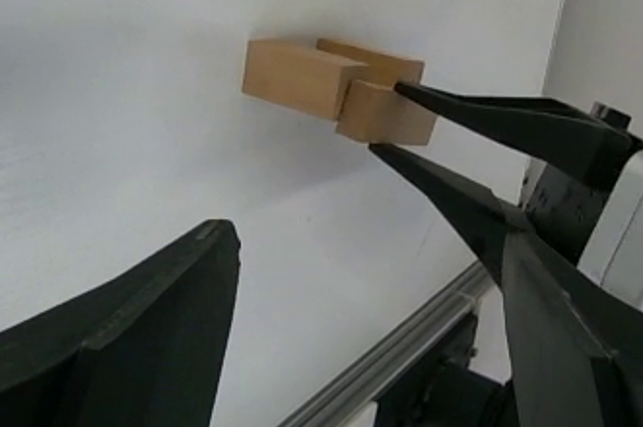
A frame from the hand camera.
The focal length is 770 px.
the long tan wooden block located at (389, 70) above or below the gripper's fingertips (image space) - Above.
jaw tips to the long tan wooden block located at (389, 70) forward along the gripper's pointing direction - 7.3 in.
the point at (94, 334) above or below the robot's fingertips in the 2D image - Below.
